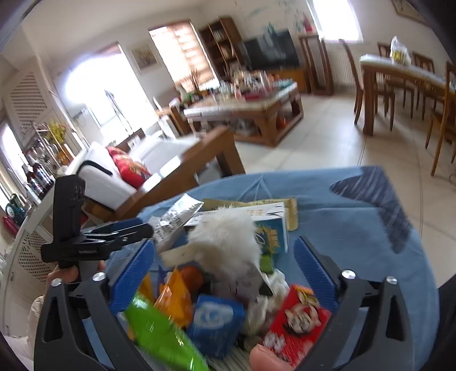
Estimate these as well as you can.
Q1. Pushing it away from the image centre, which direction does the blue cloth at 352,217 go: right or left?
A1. Right.

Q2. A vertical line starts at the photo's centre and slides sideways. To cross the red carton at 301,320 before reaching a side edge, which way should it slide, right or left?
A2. Right.

